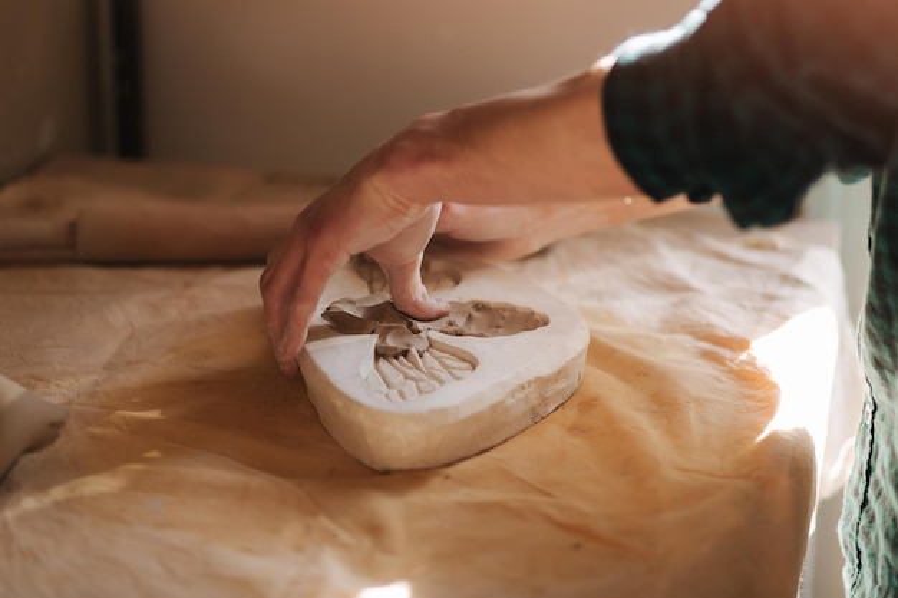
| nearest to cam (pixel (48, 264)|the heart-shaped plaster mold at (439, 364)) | the heart-shaped plaster mold at (439, 364) |
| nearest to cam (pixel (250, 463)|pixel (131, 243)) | pixel (250, 463) |
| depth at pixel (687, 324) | 108.1 centimeters |
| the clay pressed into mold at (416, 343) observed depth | 96.4 centimeters |
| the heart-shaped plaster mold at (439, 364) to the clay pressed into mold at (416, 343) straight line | 2.9 centimeters |
